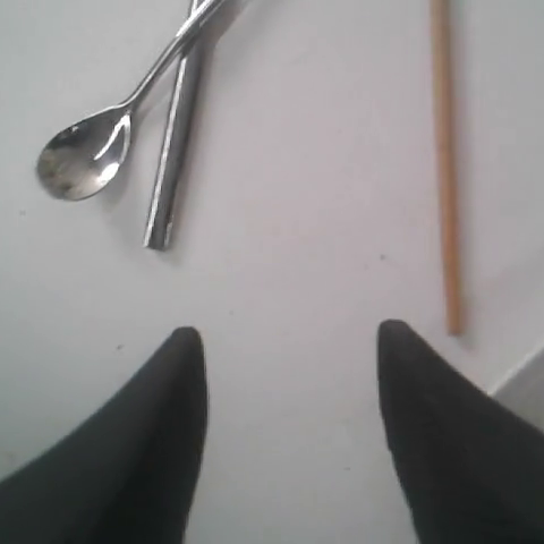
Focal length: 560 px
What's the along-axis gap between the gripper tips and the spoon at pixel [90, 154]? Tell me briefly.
The approach-axis offset between the TCP and the spoon at pixel [90, 154] is 14.5 cm.
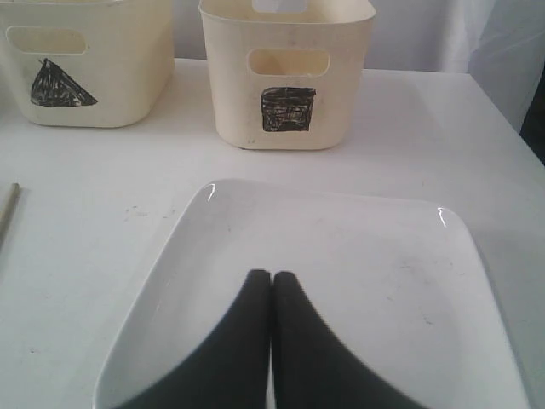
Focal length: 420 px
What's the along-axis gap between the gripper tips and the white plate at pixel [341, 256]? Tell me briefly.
The approach-axis offset between the TCP and the white plate at pixel [341, 256] is 20.8 cm.
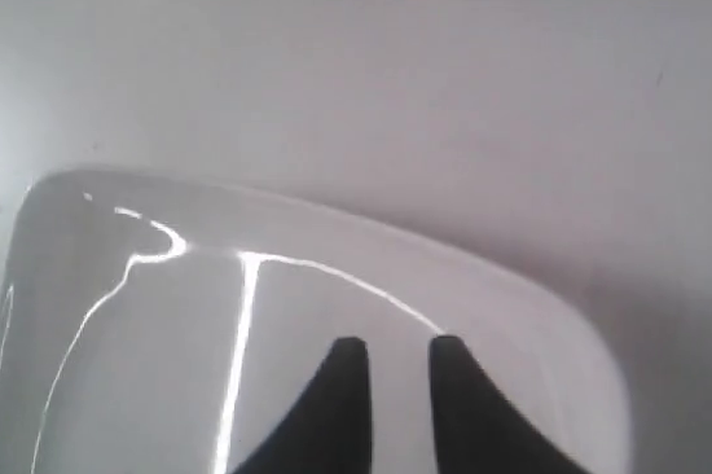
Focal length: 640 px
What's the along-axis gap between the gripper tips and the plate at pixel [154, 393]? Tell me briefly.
The approach-axis offset between the TCP and the plate at pixel [154, 393] is 11.5 cm.
